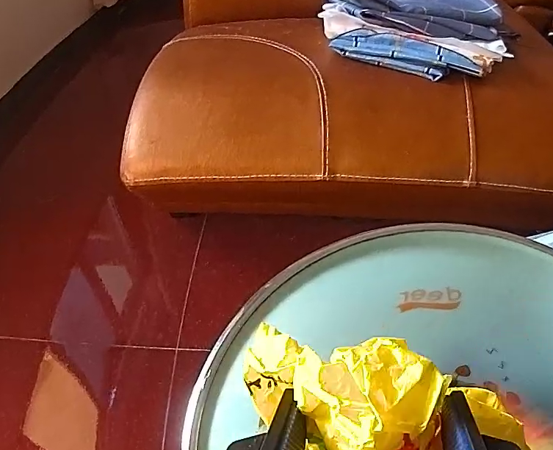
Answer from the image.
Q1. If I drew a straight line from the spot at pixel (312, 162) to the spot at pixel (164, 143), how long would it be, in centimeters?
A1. About 26.1 cm

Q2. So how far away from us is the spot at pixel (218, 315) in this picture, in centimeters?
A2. About 88.5 cm

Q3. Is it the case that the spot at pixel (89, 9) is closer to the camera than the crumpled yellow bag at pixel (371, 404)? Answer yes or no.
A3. No

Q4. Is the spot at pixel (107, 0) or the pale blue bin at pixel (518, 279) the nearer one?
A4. The pale blue bin at pixel (518, 279)

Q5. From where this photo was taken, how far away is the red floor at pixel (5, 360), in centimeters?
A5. About 83.5 cm

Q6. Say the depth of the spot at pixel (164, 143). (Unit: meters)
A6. About 0.770 m

